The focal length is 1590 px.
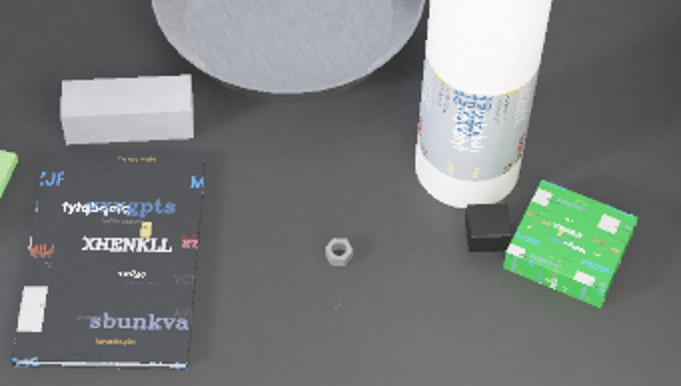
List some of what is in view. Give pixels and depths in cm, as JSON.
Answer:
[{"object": "box", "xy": [570, 243], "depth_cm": 126.3}]

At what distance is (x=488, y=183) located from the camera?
1283 millimetres

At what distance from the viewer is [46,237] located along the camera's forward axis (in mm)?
1279

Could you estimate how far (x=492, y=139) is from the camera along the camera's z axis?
4.037 feet

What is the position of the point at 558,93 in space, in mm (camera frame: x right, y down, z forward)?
(190, -87, 1379)

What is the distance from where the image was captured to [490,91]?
1178mm

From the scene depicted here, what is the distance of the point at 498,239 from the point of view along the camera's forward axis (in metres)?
1.272

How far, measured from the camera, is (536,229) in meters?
1.270

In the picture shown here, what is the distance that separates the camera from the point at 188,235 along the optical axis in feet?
4.205

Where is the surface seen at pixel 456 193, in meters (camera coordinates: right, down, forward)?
(0.095, 0.000, 1.296)

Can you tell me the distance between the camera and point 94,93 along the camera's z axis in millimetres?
1323
